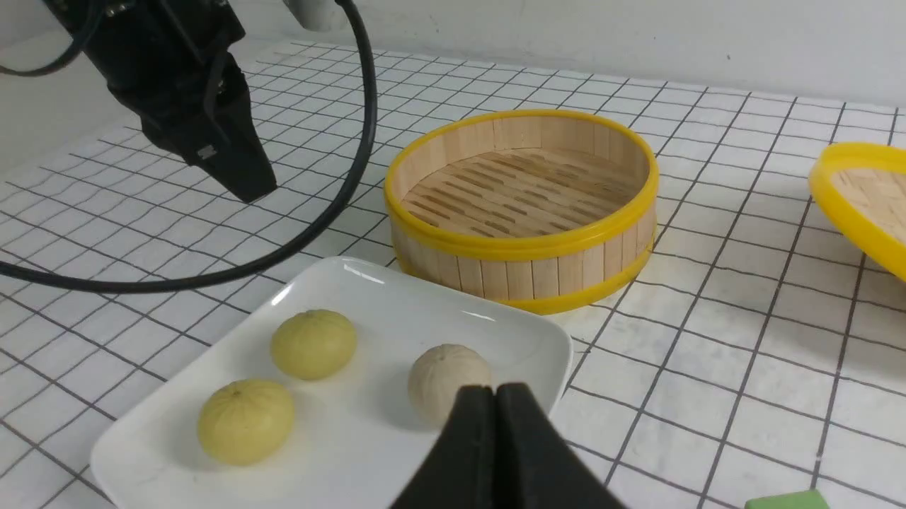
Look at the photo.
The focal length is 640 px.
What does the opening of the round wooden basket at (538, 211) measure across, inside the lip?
21 centimeters.
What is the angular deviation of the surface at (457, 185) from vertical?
77 deg.
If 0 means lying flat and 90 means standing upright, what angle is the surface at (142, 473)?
6 deg.
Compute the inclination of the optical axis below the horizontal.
34 deg.
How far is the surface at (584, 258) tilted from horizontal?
86 deg.
